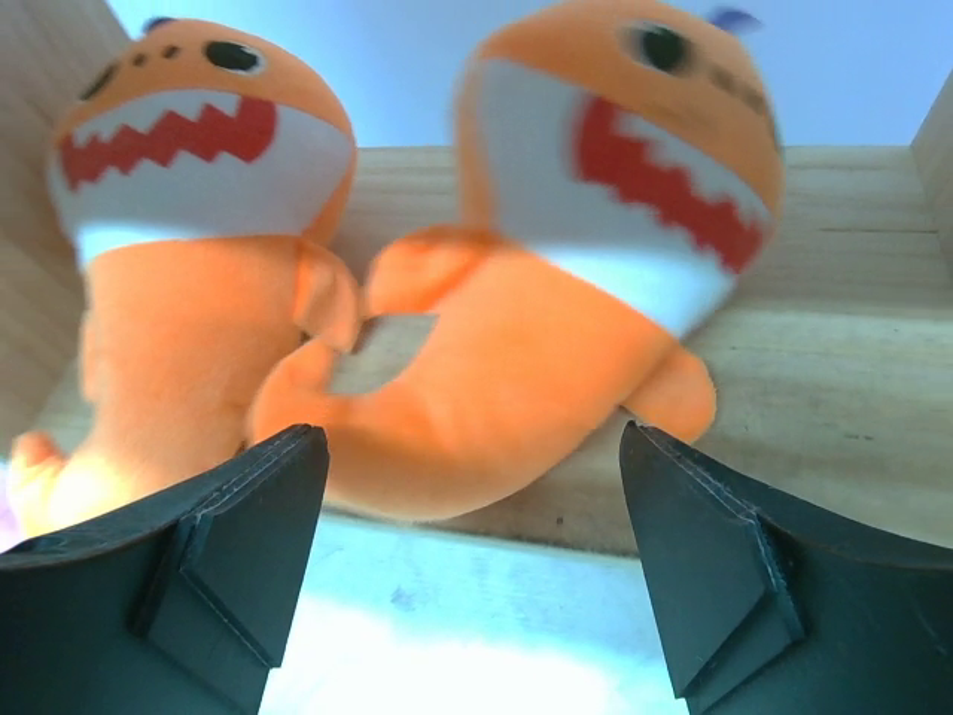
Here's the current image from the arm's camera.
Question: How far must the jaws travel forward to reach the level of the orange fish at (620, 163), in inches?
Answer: Roughly 2.8 inches.

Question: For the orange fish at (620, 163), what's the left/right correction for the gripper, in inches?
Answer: 1.8 inches right.

